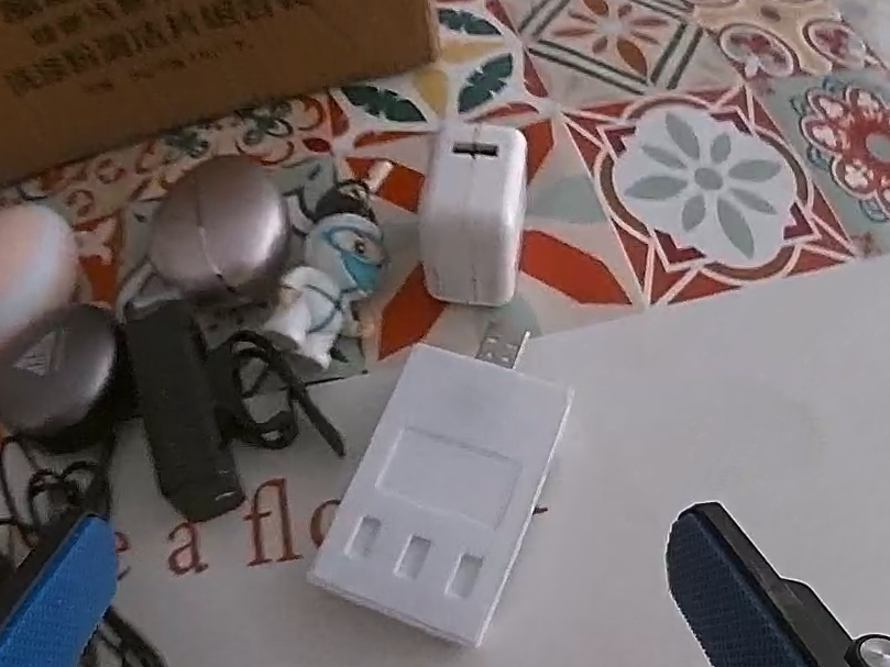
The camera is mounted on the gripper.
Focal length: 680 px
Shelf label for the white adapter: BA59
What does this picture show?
A robot gripper's view of a table with a patterned covering, holding white USB devices, rounded cases, a small figurine, black cables and a cardboard box.
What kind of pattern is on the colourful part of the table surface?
Decorative floral and geometric tiles
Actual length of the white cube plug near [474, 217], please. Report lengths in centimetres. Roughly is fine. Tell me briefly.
It comes to about 6 cm.
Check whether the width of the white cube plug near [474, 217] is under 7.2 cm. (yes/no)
Yes.
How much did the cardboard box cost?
Can't tell from the photo
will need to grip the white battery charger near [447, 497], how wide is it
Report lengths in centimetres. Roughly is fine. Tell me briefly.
About 5 cm, judging by the image.
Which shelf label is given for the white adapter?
BA59
